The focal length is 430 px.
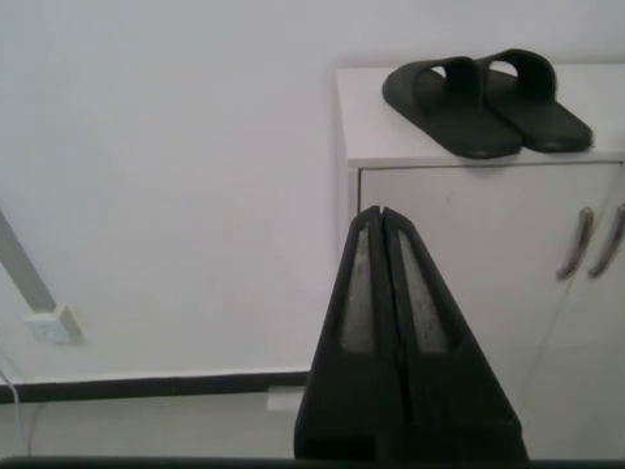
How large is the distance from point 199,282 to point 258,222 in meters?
0.148

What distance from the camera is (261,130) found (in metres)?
0.533

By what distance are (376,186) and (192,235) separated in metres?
0.385

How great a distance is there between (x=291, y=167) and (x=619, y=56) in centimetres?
42.6

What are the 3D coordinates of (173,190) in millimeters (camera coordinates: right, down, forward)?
(-183, -58, 579)

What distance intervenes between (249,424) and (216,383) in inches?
3.79

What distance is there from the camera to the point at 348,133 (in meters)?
0.326

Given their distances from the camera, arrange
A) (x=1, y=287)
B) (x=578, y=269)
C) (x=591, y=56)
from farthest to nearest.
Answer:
(x=1, y=287), (x=591, y=56), (x=578, y=269)

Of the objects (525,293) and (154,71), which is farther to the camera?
(154,71)

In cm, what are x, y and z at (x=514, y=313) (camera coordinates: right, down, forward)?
(19.6, 7.6, 39.7)

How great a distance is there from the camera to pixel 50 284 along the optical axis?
67.2cm

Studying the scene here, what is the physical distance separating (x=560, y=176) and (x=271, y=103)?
332 millimetres

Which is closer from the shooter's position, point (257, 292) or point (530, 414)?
point (530, 414)

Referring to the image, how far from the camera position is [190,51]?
479 millimetres

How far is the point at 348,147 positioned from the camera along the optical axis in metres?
0.304

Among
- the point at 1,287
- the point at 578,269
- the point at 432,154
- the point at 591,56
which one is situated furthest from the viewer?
the point at 1,287

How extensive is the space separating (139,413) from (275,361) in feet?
0.891

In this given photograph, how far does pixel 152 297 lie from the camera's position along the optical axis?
2.261 feet

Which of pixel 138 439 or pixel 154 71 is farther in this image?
pixel 138 439

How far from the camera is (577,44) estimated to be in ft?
1.570

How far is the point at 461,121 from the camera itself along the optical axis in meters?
0.318

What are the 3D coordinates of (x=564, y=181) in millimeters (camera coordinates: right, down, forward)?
(192, -41, 311)

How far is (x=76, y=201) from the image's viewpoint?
0.587 meters
